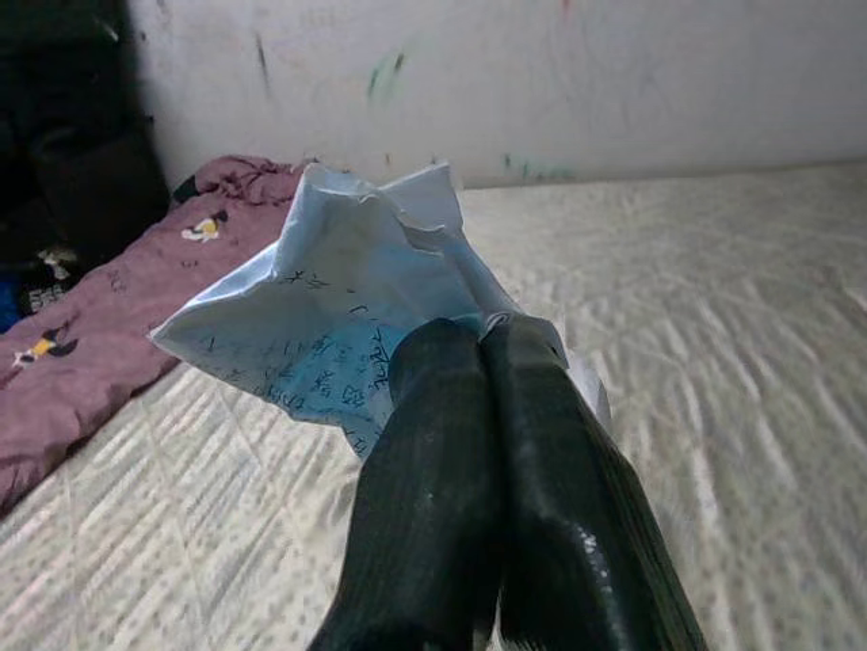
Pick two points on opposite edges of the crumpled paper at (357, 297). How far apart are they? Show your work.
Physical span: about 5.8 cm
Endpoints: (262, 398), (454, 194)
Apparent span = sqrt((454 - 262)^2 + (398 - 194)^2) = 280 px
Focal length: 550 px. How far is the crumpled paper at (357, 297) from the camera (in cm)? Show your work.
Depth = focal length * physical span / apparent span = 550 * 5.8 / 280 = 11.4 cm
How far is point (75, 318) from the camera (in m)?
0.97
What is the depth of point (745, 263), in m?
0.83
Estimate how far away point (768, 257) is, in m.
0.83
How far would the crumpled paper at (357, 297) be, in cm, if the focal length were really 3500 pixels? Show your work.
Depth = focal length * physical span / apparent span = 3500 * 5.8 / 280 = 72.5 cm
